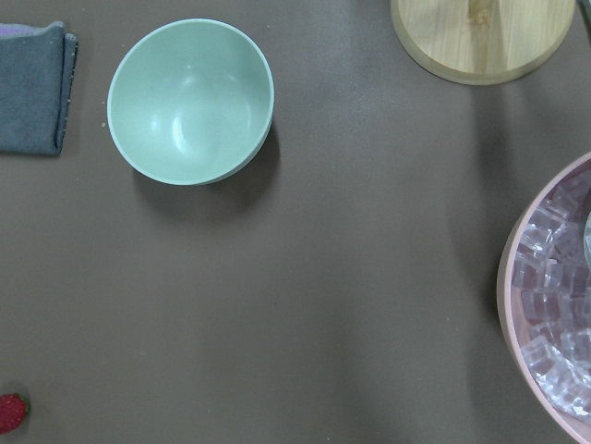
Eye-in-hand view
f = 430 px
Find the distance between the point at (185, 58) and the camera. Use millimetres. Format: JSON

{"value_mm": 367}

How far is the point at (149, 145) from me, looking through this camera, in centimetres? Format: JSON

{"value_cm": 36}

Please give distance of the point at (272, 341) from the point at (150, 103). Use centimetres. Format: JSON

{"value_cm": 23}

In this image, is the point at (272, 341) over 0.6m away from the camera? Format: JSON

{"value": false}

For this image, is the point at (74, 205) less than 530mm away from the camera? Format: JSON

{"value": true}

